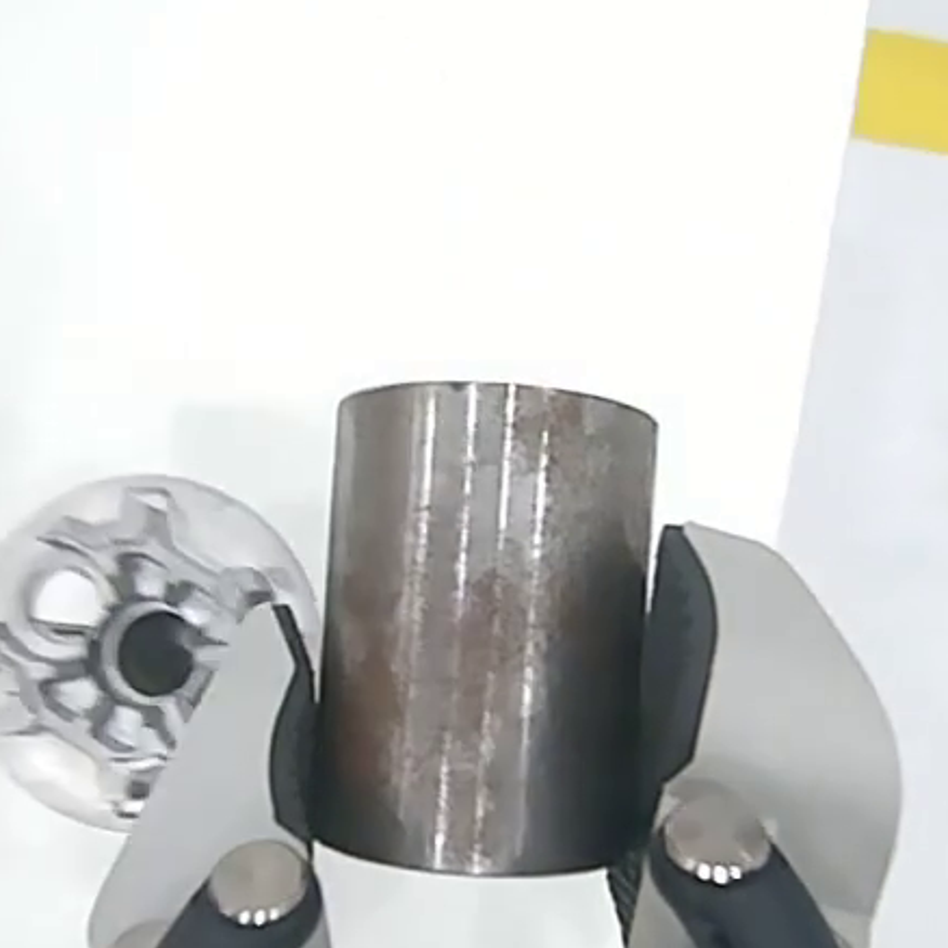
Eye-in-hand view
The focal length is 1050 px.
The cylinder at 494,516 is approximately 3 centimetres in width.
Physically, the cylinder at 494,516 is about 5 centimetres in length.
